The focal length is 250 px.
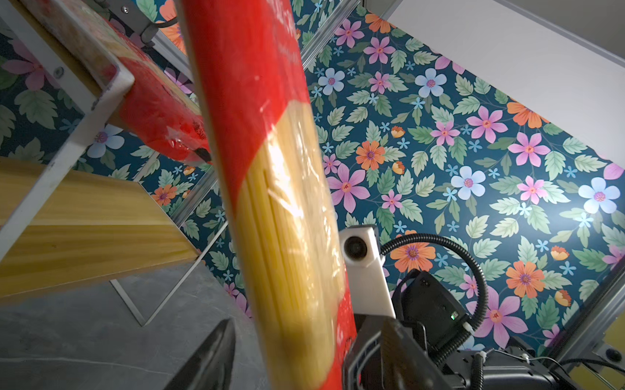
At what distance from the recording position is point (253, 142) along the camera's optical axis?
0.076 metres

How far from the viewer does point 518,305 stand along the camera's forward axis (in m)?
0.637

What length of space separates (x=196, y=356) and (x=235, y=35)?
9.0 centimetres

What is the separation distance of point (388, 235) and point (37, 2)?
72.9 centimetres

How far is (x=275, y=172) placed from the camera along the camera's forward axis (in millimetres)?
78

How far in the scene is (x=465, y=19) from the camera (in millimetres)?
761

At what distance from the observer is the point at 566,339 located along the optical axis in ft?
1.976

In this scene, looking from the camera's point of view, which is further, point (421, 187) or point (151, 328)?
point (421, 187)

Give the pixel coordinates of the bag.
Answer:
(278, 197)

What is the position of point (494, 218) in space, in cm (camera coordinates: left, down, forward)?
(-49.2, 6.0, 66.7)

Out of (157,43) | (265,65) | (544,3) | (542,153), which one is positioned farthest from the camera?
(544,3)

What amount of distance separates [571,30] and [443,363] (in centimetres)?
96.6

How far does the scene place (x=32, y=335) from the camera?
0.326 m

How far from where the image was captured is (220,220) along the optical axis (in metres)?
0.831

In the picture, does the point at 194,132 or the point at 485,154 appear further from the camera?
the point at 485,154

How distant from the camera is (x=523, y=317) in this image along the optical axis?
632 mm

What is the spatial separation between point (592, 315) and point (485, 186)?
1.165 feet

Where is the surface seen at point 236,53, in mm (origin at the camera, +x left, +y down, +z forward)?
(23, -40, 73)
